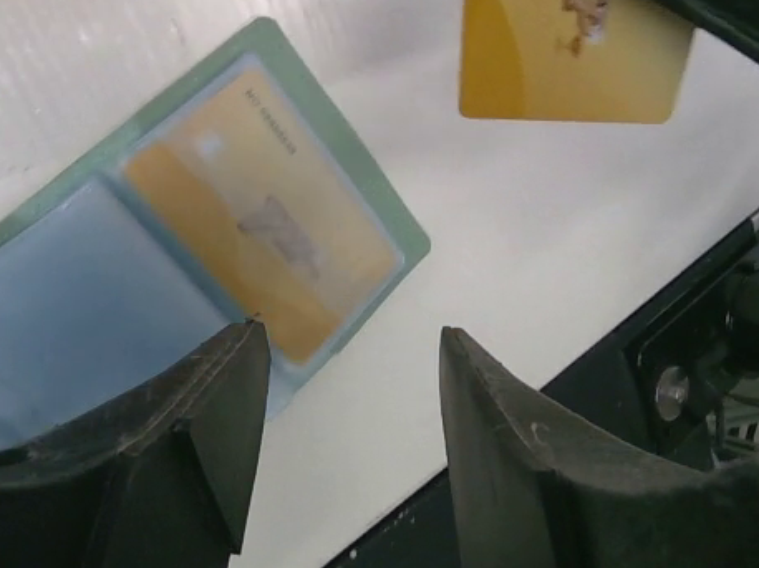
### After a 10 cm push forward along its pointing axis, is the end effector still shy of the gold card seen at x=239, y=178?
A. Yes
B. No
B

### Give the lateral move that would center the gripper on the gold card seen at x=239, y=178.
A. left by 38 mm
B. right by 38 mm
A

